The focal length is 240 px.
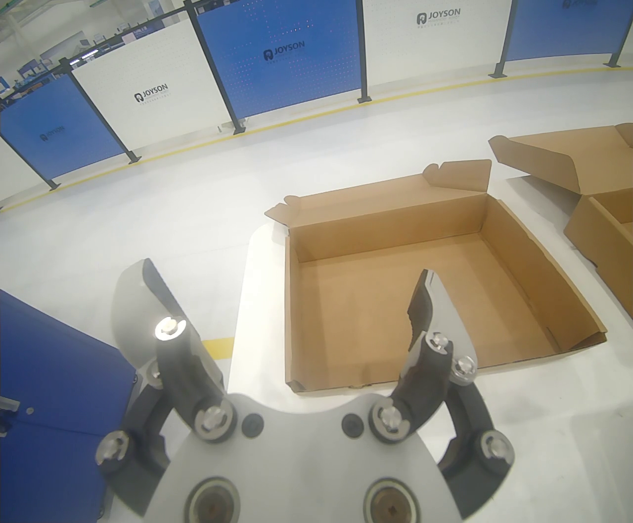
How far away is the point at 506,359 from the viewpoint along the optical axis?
259mm

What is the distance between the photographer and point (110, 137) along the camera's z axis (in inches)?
118.85

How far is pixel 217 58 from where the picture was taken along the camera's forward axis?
7.885 ft

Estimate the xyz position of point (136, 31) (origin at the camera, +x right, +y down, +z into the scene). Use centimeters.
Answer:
(-175.1, -235.1, 218.7)

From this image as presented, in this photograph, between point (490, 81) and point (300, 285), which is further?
point (490, 81)

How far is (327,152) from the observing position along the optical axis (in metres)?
2.213

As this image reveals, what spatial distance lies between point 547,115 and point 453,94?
0.955 m

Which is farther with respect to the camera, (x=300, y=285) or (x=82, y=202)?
(x=82, y=202)

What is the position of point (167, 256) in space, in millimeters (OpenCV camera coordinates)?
(-1050, -30, 1757)

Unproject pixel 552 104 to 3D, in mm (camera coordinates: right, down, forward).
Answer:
(2293, -1453, 1966)

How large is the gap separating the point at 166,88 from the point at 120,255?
2097 millimetres

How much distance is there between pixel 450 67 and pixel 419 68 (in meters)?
0.348

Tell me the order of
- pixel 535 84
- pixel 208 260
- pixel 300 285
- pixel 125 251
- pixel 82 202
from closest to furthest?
pixel 300 285 → pixel 208 260 → pixel 125 251 → pixel 535 84 → pixel 82 202

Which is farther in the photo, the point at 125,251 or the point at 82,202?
the point at 82,202

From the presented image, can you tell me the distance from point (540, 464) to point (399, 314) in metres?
0.199

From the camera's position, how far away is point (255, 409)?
0.065m

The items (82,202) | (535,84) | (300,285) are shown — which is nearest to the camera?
(300,285)

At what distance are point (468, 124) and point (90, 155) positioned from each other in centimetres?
468.2

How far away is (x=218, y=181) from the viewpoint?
91.84 inches

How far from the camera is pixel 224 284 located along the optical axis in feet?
4.824

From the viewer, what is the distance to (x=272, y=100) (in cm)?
279.8

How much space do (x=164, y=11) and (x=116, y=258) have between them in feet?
8.203

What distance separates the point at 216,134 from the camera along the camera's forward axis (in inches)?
123.08
